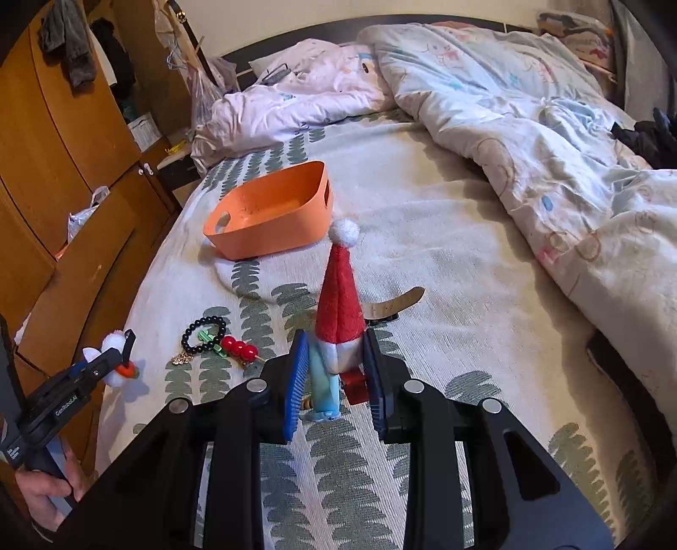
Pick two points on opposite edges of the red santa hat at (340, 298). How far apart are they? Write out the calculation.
Actual span ≈ 6.7 cm
Opposite edges: (340, 219), (340, 372)
Span in the image = 372 − 219 = 153 px
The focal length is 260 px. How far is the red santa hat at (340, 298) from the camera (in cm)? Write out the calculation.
Distance = focal length × actual span ÷ span in the image = 260 × 6.7 ÷ 153 = 11.4 cm
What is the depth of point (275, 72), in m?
0.817
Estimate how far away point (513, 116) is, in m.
0.483
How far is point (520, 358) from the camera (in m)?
0.191
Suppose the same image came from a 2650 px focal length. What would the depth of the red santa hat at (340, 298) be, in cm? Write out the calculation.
Distance = focal length × actual span ÷ span in the image = 2650 × 6.7 ÷ 153 = 116.0 cm
